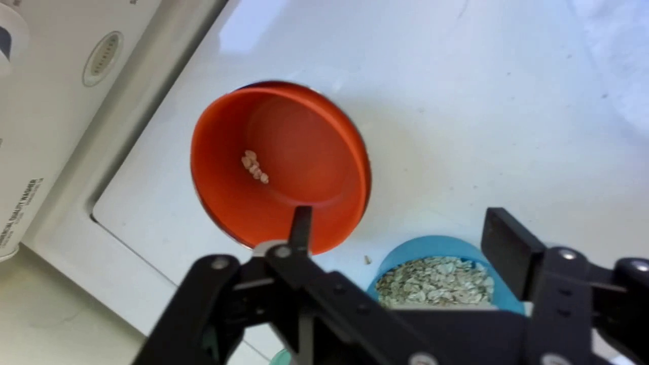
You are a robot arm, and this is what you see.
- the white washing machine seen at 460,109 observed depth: 0.263 m
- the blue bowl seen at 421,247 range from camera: 0.297 m
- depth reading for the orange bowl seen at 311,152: 0.288 m
